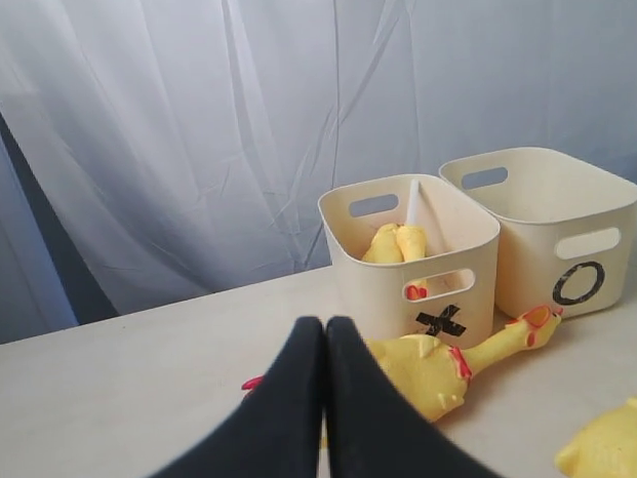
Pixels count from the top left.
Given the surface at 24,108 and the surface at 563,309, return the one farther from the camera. the surface at 24,108
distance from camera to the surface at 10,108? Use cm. about 83.3 centimeters
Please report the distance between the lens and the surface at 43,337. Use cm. about 75.9 centimeters
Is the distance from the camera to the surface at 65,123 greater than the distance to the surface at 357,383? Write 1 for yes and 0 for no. 1
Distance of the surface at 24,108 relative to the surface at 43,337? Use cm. about 37.6 centimeters
